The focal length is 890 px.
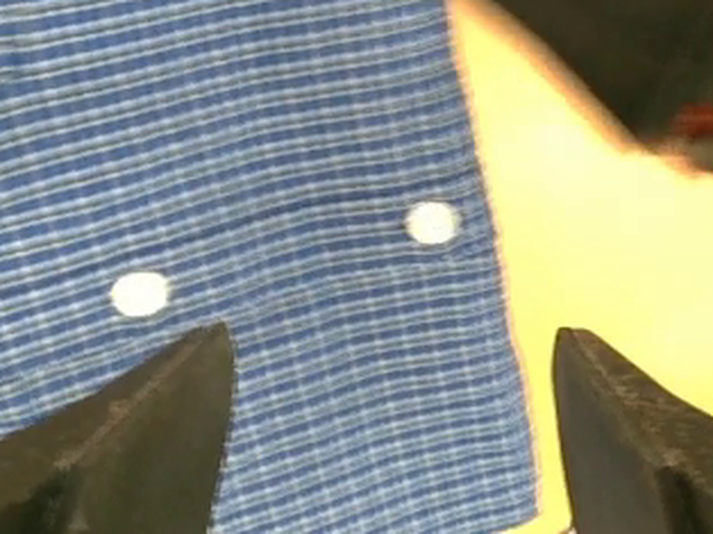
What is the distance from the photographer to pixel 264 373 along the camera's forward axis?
0.952 ft

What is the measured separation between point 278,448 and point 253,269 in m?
0.062

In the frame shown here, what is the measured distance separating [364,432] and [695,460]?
0.230 meters

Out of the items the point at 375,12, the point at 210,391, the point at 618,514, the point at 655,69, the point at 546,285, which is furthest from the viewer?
the point at 546,285

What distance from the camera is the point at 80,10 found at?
9.78 inches

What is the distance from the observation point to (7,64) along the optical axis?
243 millimetres

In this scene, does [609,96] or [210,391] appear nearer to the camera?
[210,391]

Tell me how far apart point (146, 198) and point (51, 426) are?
0.554 feet

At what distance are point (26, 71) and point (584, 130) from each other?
0.240m

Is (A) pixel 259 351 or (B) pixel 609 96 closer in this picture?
(B) pixel 609 96

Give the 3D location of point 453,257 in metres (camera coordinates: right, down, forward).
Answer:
(0.034, -0.003, 0.306)

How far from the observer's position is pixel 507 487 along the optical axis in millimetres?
331

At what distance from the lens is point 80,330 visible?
0.868 ft

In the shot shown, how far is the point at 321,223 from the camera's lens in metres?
0.288

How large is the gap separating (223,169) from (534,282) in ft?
0.576

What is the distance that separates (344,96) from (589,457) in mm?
186

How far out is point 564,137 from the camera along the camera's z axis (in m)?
0.386

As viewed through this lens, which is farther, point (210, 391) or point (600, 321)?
point (600, 321)

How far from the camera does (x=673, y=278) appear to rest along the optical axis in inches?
17.29

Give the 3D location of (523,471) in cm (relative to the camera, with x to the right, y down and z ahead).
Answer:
(6.3, 7.7, 33.3)

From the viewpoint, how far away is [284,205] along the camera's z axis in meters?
0.282

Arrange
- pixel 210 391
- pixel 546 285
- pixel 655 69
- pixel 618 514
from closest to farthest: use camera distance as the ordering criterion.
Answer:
pixel 618 514, pixel 210 391, pixel 655 69, pixel 546 285

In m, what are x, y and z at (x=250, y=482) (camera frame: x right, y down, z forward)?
(-0.034, 0.071, 0.296)
